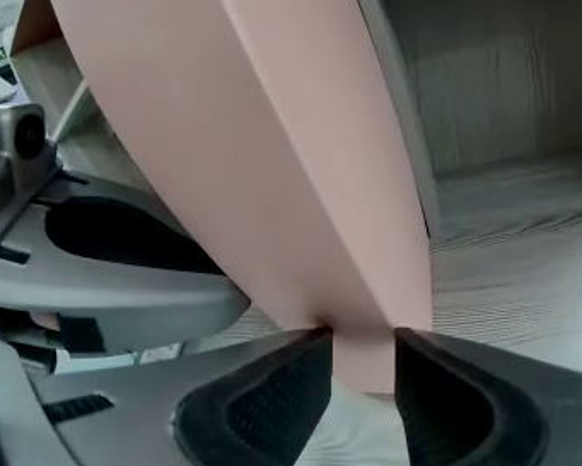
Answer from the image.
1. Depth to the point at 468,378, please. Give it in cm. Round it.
6 cm.
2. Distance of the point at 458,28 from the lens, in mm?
190 mm.
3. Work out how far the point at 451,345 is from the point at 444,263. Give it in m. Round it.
0.17 m.
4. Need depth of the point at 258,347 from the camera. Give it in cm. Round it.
10 cm.
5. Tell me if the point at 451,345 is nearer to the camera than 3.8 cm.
No.
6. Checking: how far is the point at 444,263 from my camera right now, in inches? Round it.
9 in.
